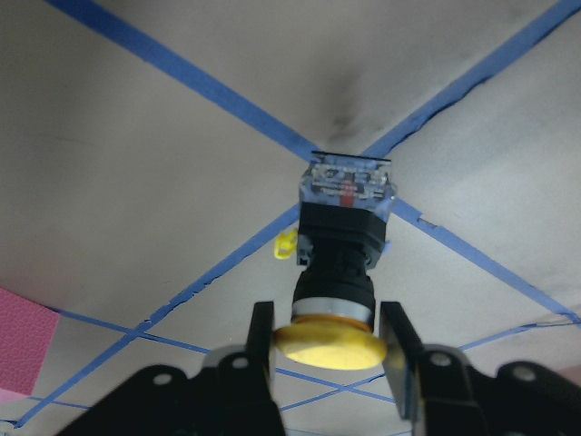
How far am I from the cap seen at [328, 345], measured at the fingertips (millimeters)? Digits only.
26

